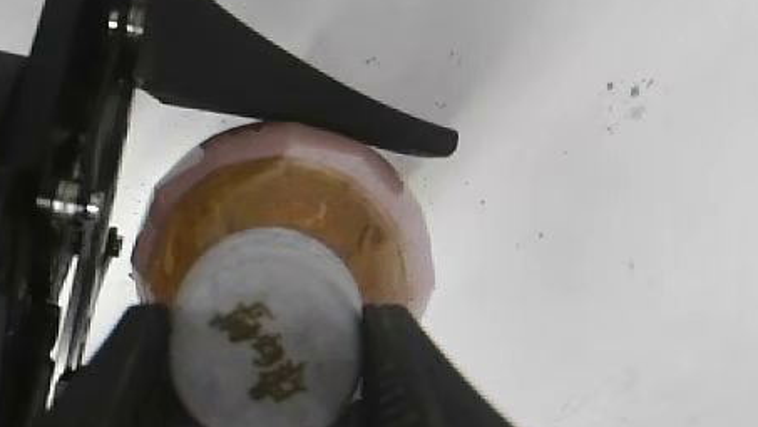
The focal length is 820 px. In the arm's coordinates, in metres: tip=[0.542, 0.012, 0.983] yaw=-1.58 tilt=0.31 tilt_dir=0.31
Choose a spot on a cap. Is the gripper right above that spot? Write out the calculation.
Cap: pixel (265, 345)
Going straight down, the gripper lands at: (269, 371)
Error right in the picture ≈ 0.001 m
Error up in the picture ≈ 0.009 m
Picture right, in the arm's axes = (cos(yaw), sin(yaw)) = (cos(-1.58), sin(-1.58)) = (-0.009, -1.000)
Picture up, in the arm's axes = (-sin(yaw), cos(yaw)) = (1.000, -0.009)
Move = error right × picture right + error up × picture up = 0.001 × (-0.009, -1.000) + 0.009 × (1.000, -0.009) = (0.009, -0.001) m
New position = tip + move = (0.542, 0.012) + (0.009, -0.001) = (0.551, 0.011) m
Length of the move = √(0.009² + (-0.001)²) = 0.009 m
Lined up (within 0.02 m)? 0.009 < 0.02, so yes
